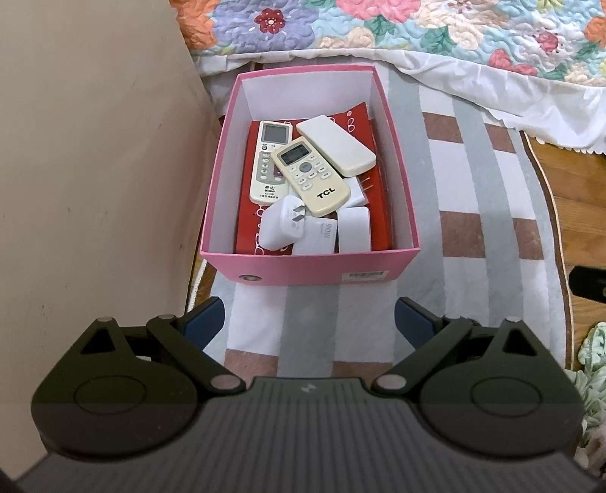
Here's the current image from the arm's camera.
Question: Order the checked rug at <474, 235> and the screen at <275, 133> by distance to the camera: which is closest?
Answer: the checked rug

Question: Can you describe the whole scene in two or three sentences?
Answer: An open pink box with remotes, white adapters and something red inside sits on a grey, white and brown patterned cloth. A floral quilt with a white edge hangs at the top, a plain beige surface fills the left side, and wooden flooring shows on the right. The black gripper's two fingers reach in from the bottom of the view.

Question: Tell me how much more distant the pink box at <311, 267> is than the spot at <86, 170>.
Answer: 0.116 m

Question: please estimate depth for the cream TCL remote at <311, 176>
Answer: 0.353 m

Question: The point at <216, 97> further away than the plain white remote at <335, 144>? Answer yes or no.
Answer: yes

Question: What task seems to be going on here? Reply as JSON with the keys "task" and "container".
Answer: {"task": "picking up or storing remotes and chargers", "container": "pink box"}

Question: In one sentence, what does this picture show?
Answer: A dark two-fingered gripper faces an open pink box holding remotes and white plug-in adapters, set on a striped and checked cloth.

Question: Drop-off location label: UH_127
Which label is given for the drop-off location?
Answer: UH_127

